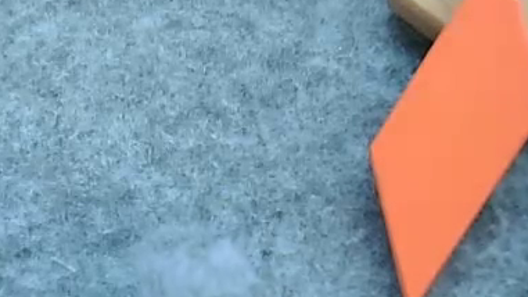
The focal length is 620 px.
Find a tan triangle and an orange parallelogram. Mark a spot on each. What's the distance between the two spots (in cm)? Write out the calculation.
Tan triangle: at (426, 7), depth: about 12.7 cm
Orange parallelogram: at (471, 106), depth: about 11.5 cm
Gap across the image: about 2.3 cm
Depth gap = 12.7 - 11.5 = 1.2 cm
Total distance = sqrt(gap across the image^2 + depth gap^2) = sqrt(2.3^2 + 1.2^2) = 2.6 cm
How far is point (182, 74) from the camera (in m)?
0.137
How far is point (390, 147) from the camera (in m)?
0.120
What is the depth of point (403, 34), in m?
0.134
